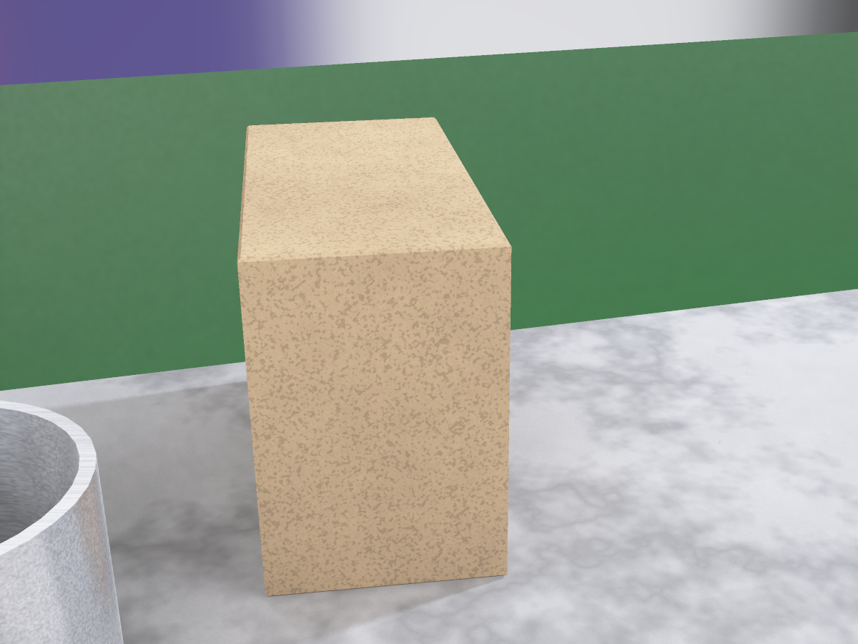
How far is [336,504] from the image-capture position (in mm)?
292

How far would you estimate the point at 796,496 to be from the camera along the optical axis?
1.123 ft

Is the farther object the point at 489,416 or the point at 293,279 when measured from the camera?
the point at 489,416

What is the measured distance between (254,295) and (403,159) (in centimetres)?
9.2

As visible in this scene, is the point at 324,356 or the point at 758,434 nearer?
the point at 324,356

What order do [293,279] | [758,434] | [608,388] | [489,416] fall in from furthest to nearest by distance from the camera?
[608,388] > [758,434] > [489,416] > [293,279]

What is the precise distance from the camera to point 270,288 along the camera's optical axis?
0.268 m

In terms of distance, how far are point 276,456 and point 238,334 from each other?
6.068 feet

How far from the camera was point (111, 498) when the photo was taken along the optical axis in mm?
347

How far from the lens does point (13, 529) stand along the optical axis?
248 mm

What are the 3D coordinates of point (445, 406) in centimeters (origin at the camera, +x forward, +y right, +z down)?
(28.5, 0.4, 2.1)

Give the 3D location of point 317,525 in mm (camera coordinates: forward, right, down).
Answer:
(294, -28, 52)

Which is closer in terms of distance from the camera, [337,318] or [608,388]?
[337,318]

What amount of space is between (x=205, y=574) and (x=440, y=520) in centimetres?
6.6

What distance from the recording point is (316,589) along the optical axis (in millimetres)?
301

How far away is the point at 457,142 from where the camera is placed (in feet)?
11.115

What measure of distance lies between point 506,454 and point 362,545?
0.144 feet

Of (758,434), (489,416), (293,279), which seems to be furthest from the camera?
(758,434)

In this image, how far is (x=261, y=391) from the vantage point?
27.8cm

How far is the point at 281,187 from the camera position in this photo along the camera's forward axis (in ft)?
1.039

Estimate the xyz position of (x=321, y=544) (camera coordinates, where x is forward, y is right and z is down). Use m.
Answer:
(0.296, -0.027, 0.057)

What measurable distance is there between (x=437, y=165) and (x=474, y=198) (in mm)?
34

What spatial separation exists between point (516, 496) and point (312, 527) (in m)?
0.075
